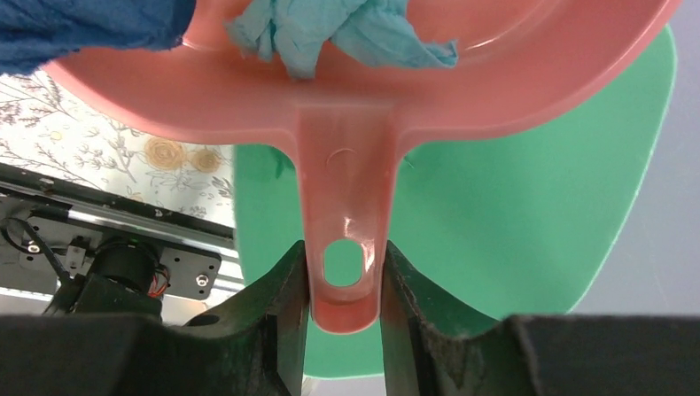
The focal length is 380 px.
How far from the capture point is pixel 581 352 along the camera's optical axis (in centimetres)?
3.2

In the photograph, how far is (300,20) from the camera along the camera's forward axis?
0.092 m

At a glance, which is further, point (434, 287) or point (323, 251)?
point (323, 251)

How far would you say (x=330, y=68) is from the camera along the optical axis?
104mm

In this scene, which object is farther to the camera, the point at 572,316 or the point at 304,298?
the point at 304,298

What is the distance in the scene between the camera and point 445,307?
8.0cm

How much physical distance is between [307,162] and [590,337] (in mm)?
78

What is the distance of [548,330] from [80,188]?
47.9 cm

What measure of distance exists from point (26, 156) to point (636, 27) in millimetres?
469

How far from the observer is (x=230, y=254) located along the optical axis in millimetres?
472

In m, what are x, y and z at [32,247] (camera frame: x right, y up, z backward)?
(-0.339, -0.053, -0.401)

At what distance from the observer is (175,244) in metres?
0.443

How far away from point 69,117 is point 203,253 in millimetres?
196

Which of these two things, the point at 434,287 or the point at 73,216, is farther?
the point at 73,216

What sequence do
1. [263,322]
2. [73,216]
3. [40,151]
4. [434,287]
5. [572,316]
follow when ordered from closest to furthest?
[572,316], [263,322], [434,287], [40,151], [73,216]

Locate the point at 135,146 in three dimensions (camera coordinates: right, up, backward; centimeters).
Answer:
(-21.8, 5.2, -38.5)

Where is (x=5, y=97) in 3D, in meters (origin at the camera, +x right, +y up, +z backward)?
(-0.310, 0.090, -0.338)

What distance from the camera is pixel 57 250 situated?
40.7cm

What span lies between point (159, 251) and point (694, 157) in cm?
52.1

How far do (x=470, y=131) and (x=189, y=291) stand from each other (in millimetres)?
461

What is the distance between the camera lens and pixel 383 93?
10.0cm

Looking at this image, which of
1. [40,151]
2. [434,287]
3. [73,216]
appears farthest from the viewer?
[73,216]

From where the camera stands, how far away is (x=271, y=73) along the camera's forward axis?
0.105 m
